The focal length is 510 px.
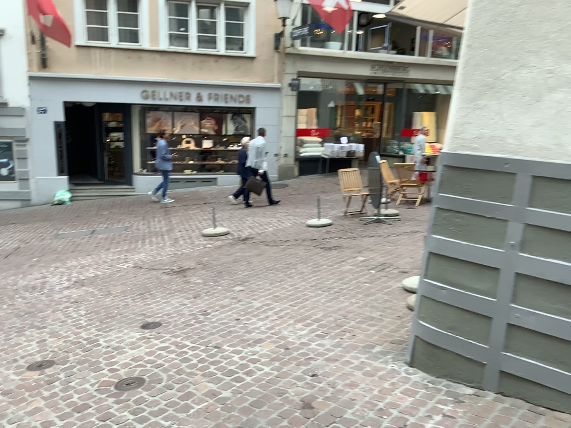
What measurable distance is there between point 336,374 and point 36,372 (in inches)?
87.5

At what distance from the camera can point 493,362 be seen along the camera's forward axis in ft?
9.43

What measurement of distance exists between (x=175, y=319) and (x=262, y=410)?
6.53 ft

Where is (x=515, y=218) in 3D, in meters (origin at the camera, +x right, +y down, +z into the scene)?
(1.24, 0.02, 2.79)

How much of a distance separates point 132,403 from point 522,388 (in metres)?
2.27

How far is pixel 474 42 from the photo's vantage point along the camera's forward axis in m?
2.97

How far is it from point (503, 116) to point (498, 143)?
15 centimetres

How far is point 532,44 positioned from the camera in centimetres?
274

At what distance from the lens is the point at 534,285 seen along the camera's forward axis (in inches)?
108

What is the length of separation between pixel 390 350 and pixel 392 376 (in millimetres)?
474

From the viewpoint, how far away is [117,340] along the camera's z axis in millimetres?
4256

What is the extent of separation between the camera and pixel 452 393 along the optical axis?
3.01 meters

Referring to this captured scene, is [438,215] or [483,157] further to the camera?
[438,215]

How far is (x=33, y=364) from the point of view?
390 cm

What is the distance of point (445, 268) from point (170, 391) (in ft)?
6.23

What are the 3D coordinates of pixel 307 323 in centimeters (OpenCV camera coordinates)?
(20, 96, 446)

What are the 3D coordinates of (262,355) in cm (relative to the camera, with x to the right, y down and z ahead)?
(-17, 105, 380)

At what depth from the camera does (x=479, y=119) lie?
9.73 ft

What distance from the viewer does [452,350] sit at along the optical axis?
306 cm
